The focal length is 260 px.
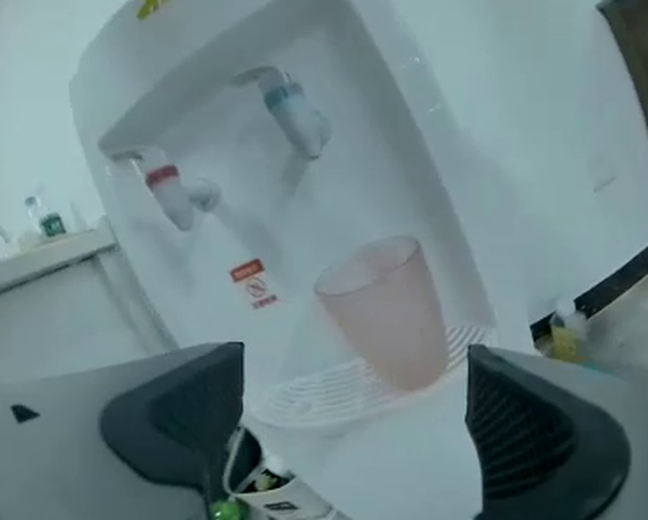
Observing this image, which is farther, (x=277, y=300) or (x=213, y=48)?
(x=277, y=300)

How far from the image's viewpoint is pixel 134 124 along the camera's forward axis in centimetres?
18.8

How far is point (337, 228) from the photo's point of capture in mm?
210

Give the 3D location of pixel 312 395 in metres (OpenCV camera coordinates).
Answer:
(-0.012, 0.128, 0.246)

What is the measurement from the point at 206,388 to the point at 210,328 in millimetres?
208

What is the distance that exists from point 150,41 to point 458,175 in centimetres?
25.9

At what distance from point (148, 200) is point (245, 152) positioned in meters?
0.109

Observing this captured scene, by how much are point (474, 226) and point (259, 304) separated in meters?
0.193

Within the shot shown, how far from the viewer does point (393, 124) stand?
0.170 metres

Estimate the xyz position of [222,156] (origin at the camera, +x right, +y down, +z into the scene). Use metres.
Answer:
(-0.087, -0.085, 0.208)

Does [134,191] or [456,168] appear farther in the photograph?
[134,191]

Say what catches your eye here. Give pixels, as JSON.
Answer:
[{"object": "dark baseboard", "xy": [629, 277]}]

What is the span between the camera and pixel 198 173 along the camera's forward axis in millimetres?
217

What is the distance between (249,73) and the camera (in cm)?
18.0

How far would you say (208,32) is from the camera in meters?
0.142

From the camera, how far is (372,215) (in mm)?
201

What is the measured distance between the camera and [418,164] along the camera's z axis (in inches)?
6.83
